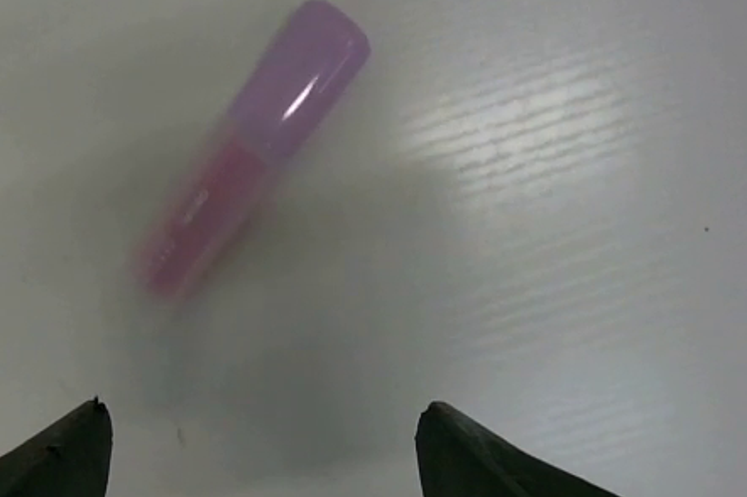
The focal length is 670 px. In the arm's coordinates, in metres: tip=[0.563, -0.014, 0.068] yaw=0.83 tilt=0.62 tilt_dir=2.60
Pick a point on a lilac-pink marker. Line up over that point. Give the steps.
Lilac-pink marker: at (315, 56)
Spot straight below the gripper: (297, 326)
Error right in the image ≈ 0.007 m
Error up in the image ≈ 0.082 m
Image right, in the arm's axes = (cos(yaw), sin(yaw)) = (cos(0.83), sin(0.83)) = (0.675, 0.738)
Image up, in the arm's axes = (-sin(yaw), cos(yaw)) = (-0.738, 0.675)
Move = error right · image right + error up · image up = 0.007 · (0.675, 0.738) + 0.082 · (-0.738, 0.675) = (-0.056, 0.061) m
Target = tip + move = (0.563, -0.014) + (-0.056, 0.061) = (0.507, 0.047) m
Length of the move = √((-0.056)² + 0.061²) = 0.083 m
Already lined up (within 0.02 m)? 0.083 ≥ 0.02, so no
